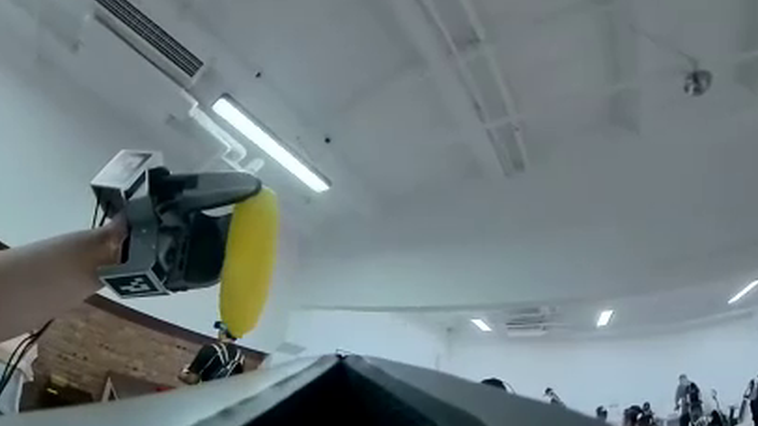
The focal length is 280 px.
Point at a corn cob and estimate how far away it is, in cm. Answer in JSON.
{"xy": [249, 258], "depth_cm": 27.3}
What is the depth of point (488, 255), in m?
2.404
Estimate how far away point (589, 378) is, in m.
4.276
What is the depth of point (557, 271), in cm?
195.0
